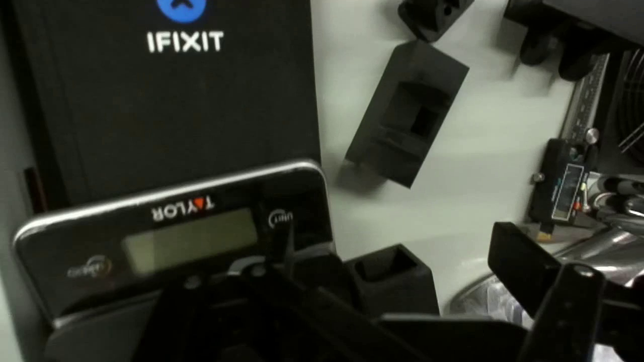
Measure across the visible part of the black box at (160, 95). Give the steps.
True size ≈ 13.7 cm
Opposite edges: (24, 104), (314, 85)
Size in pixels = √((314 − 24)² + (104 − 85)²) = 291 px
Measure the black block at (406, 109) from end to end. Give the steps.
True size ≈ 7.4 cm
Opposite edges: (376, 172), (436, 49)
Size in pixels = √((436 − 376)² + (172 − 49)²) = 137 px
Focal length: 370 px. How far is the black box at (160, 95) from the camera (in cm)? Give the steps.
Distance = focal length × true size / size in pixels = 370 × 13.7 / 291 = 17.4 cm
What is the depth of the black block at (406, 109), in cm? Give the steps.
Distance = focal length × true size / size in pixels = 370 × 7.4 / 137 = 20.0 cm
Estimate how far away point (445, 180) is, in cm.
25.3
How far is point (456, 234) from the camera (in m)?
0.264
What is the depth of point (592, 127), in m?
0.261
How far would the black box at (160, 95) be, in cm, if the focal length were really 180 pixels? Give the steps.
Distance = focal length × true size / size in pixels = 180 × 13.7 / 291 = 8.5 cm
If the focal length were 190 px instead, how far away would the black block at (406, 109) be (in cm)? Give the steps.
Distance = focal length × true size / size in pixels = 190 × 7.4 / 137 = 10.3 cm
